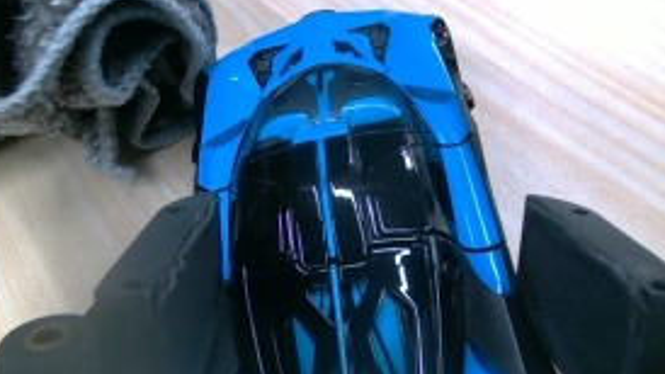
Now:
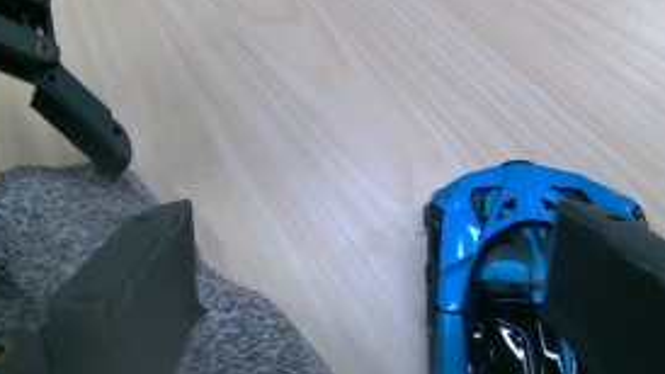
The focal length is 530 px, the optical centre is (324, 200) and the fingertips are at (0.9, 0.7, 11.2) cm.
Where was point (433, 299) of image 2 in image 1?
[195, 180]
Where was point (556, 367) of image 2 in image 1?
[315, 212]
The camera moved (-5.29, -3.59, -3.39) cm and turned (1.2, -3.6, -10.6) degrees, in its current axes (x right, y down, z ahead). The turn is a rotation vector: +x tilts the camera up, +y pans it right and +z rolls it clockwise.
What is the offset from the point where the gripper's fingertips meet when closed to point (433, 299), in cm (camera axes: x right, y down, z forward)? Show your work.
Same point in image 1: (195, 180)
Lens distortion: small
Without the rotation = (195, 180) rotated by (-1.2, 3.6, 10.6) degrees = (234, 171)
Parallax in x = 234 - 433 = -199 px
Pixels from centre = 234 - 324 = -90 px
Depth = (focal length * move right - pixels from centre * move ahead) / parallax = (530 * (-5.29) - (-90) * (-3.39)) / (-199) = (-2803.7 - 305.1) / (-199) = -3108.8 / (-199) = 15.6 cm
Right of the camera = (x - centre x) * depth / focal length = (433 - 324) * 15.6 / 530 = 3.2 cm
Down from the camera = (y - centre y) * depth / focal length = (299 - 200) * 15.6 / 530 = 2.9 cm
From the fingertips = (right, down, depth) - fingertips = (3.2, 2.9, 15.6) - (0.9, 0.7, 11.2) = (2.3, 2.2, 4.4) cm
If I closed now, would that point be between the fingertips? no
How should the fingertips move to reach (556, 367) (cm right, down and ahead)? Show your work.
Same point in image 1: (315, 212)
Lens distortion: small
Without the rotation = (315, 212) rotated by (-1.2, 3.6, 10.6) degrees = (345, 224)
Parallax in x = 345 - 556 = -211 px
Pixels from centre = 345 - 324 = 21 px
Depth = (focal length * move right - pixels from centre * move ahead) / parallax = (530 * (-5.29) - 21 * (-3.39)) / (-211) = (-2803.7 - (-71.19)) / (-211) = -2732.51 / (-211) = 13.0 cm
Right of the camera = (x - centre x) * depth / focal length = (556 - 324) * 13.0 / 530 = 5.7 cm
Down from the camera = (y - centre y) * depth / focal length = (367 - 200) * 13.0 / 530 = 4.1 cm
From the fingertips = (right, down, depth) - fingertips = (5.7, 4.1, 13.0) - (0.9, 0.7, 11.2) = (4.8, 3.4, 1.8) cm
If I closed now, would that point be between the fingertips? no
